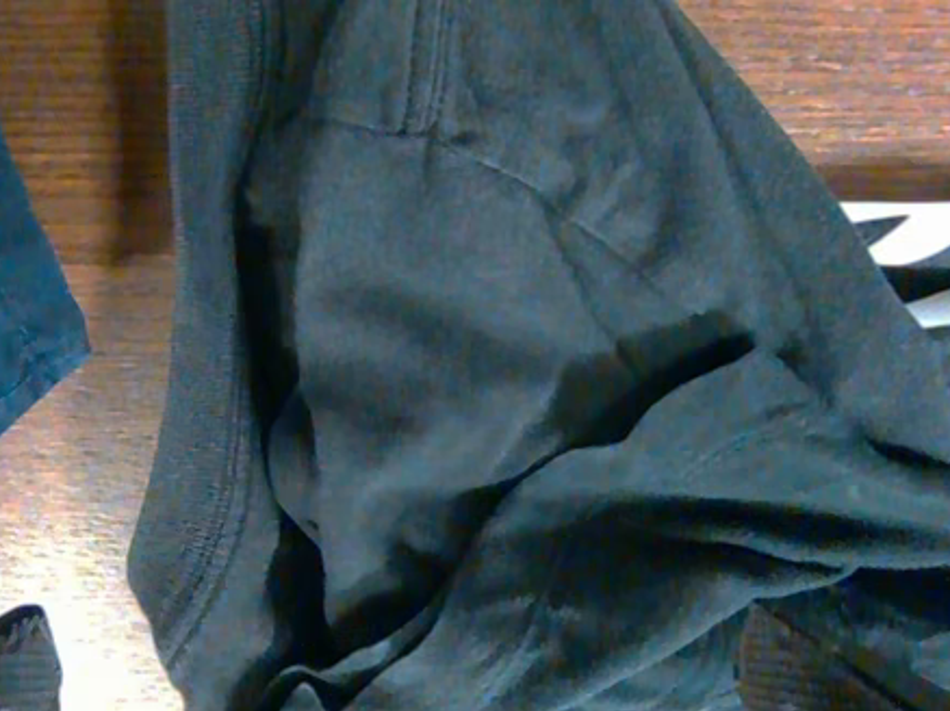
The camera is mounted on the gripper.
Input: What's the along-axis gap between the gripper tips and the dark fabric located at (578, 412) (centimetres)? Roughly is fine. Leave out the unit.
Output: 8
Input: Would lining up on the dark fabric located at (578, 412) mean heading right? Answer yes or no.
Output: yes
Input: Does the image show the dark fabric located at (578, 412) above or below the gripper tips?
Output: above
